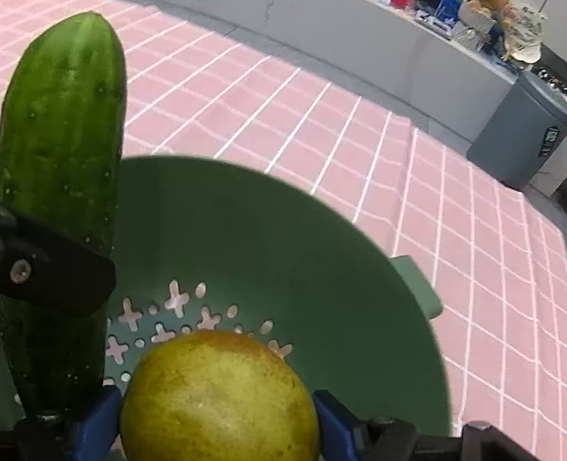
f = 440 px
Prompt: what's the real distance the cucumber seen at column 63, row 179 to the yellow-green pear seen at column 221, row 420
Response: roughly 72 millimeters

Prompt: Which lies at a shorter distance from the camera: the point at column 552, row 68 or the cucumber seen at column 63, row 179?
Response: the cucumber seen at column 63, row 179

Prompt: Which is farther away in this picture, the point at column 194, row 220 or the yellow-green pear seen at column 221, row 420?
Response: the point at column 194, row 220

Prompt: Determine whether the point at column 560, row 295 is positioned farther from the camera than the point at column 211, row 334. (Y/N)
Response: Y

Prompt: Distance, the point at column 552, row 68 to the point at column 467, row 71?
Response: roughly 481 millimeters

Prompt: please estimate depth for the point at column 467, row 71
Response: roughly 1394 millimeters

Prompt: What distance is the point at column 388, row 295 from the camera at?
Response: roughly 189 millimeters

